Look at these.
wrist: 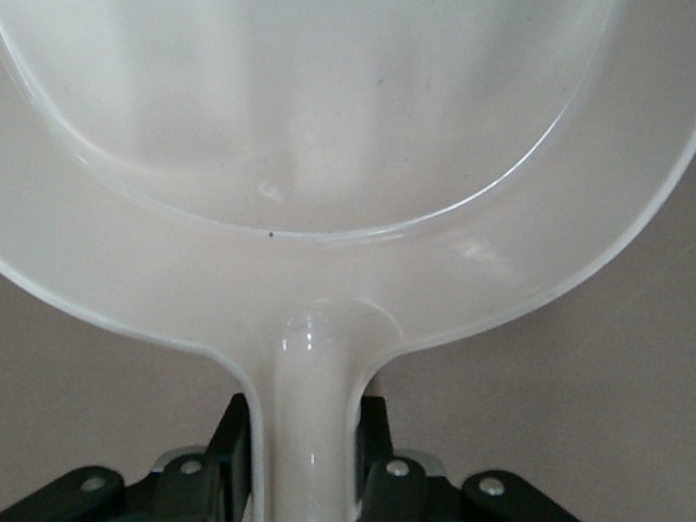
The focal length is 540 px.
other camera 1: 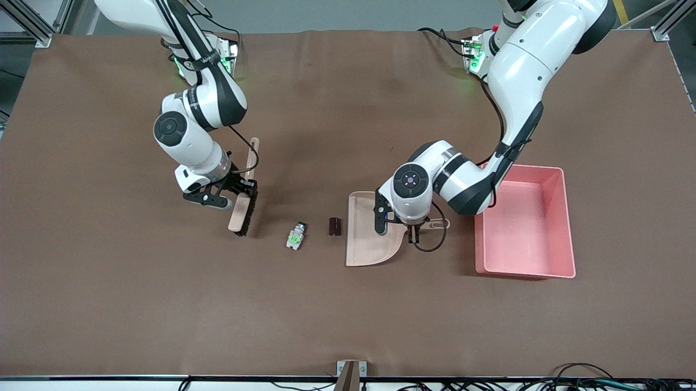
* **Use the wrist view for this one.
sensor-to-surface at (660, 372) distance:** 8.5 inches.
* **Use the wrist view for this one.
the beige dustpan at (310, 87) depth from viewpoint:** 6.7 inches.
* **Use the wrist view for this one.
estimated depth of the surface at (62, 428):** 8.7 inches.
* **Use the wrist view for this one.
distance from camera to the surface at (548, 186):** 6.4 inches.
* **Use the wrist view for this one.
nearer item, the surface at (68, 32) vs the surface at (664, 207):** The surface at (68, 32).
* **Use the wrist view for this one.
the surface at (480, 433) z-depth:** 8.8 inches.
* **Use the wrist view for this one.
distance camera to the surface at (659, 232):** 7.7 inches.
